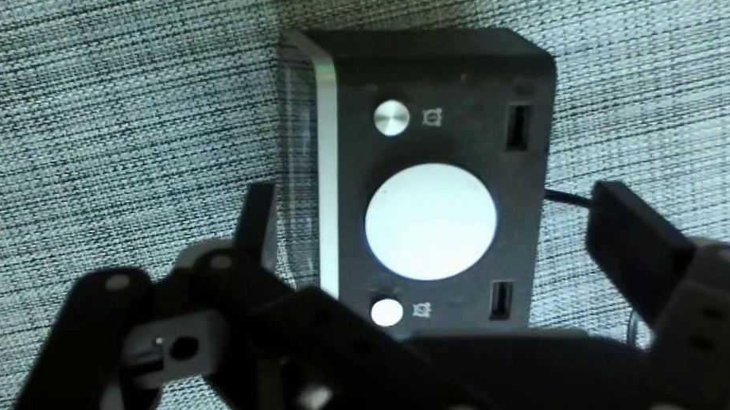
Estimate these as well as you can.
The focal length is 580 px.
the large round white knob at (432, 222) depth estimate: 18 centimetres
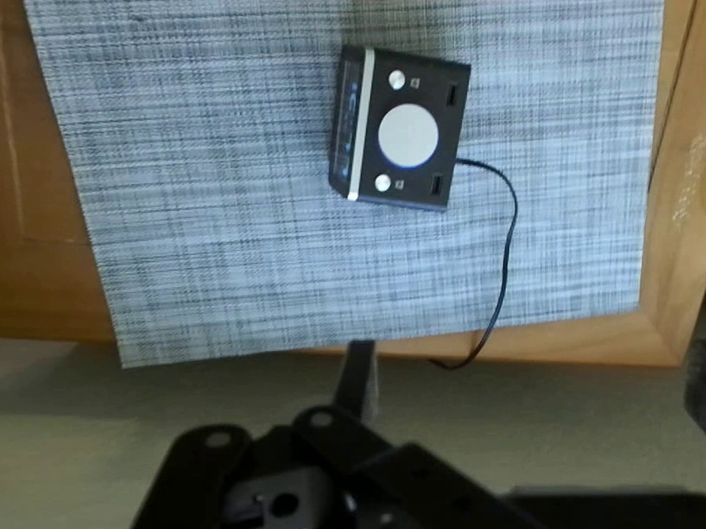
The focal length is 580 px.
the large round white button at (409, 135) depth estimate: 38 centimetres
